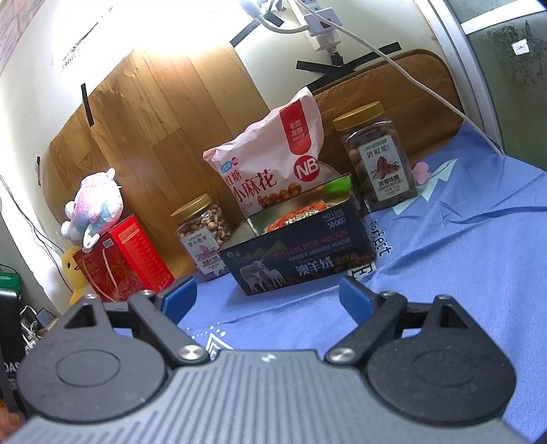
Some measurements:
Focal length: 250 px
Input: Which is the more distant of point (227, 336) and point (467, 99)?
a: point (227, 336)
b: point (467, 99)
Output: b
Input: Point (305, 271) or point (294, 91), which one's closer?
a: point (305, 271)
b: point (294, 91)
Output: a
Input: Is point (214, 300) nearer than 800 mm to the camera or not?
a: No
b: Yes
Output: b
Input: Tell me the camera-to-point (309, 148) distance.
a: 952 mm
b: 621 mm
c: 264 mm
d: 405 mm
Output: d
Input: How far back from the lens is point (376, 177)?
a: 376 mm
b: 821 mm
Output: a
